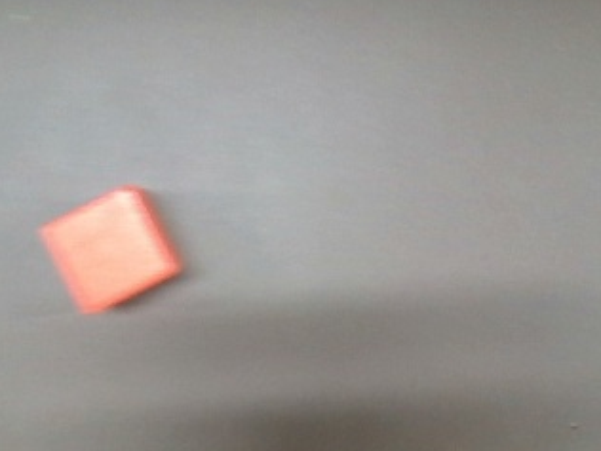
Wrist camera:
- Give the depth of the orange cube @ x=111, y=252 relative to the camera. Measure in millimeters. Digits only.
= 366
- Measure the width of the orange cube @ x=111, y=252 from the image. Measure in millimeters. Digits only.
= 56
